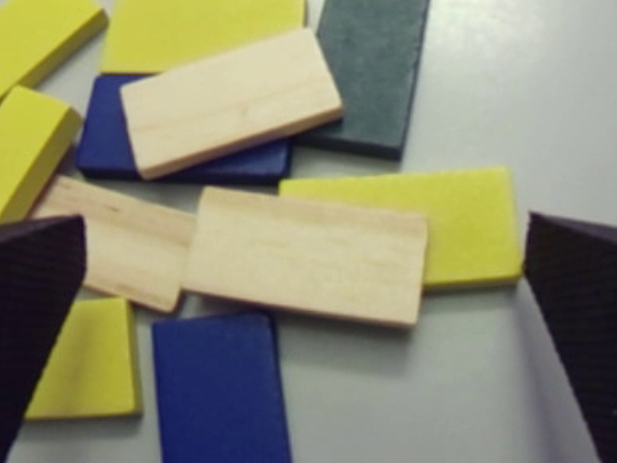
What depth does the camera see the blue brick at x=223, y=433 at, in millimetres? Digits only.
119

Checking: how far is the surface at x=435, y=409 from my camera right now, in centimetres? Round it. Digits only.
12

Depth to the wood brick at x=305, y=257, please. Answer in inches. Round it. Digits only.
5

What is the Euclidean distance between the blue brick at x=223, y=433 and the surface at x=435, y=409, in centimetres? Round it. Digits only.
4

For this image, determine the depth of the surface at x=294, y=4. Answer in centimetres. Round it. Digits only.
14

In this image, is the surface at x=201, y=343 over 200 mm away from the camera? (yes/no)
No

